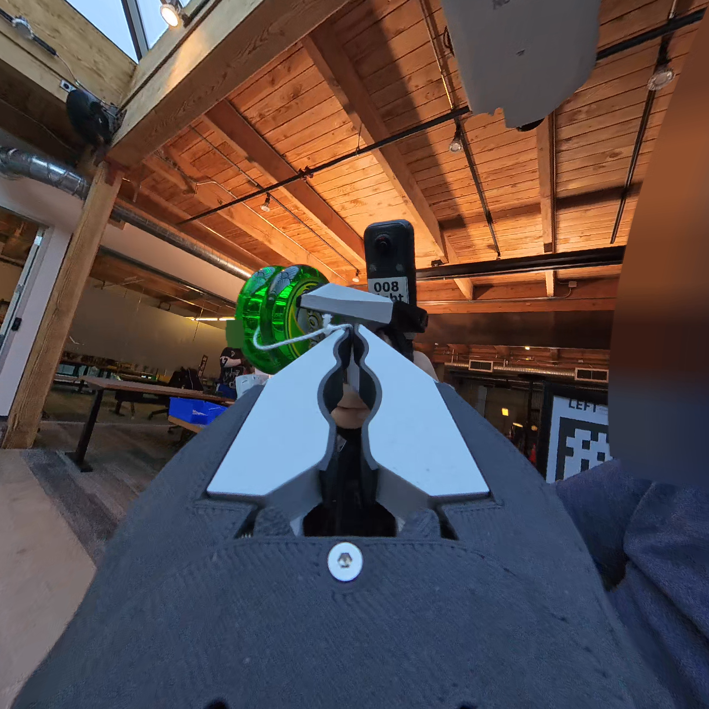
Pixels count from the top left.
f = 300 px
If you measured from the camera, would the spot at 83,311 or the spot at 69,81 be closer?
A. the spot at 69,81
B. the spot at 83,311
A
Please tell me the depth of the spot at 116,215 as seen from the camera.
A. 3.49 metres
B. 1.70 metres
A
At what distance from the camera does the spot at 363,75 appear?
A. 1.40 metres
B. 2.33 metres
B
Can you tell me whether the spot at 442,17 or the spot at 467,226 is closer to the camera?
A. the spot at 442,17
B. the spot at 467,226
A
